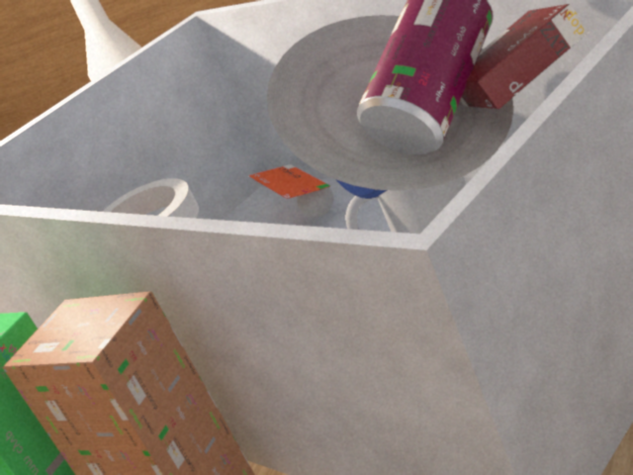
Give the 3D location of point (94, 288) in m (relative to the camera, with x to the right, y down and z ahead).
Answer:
(-0.166, 0.038, 0.710)

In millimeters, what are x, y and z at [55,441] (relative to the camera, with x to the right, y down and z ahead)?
(-169, 132, 614)

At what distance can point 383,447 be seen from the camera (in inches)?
22.97

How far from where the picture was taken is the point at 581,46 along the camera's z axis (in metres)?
0.79

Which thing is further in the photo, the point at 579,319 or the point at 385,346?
the point at 579,319

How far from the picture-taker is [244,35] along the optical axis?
1043mm

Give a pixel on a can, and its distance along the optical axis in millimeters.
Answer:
(423, 73), 663 millimeters

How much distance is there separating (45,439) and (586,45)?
0.52 m

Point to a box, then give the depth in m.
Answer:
(521, 54), 0.670 m

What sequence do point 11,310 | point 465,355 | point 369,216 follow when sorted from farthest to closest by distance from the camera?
1. point 369,216
2. point 11,310
3. point 465,355

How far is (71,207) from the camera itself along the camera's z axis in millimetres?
975

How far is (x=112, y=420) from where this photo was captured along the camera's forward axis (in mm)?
575

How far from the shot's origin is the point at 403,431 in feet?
1.83

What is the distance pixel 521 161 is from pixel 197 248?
0.20 m

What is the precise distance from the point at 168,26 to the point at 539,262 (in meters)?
3.66

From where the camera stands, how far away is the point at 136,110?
1.02 meters

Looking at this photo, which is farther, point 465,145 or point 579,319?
point 465,145

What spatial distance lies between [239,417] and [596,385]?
0.26 meters

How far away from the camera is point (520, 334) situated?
20.02 inches
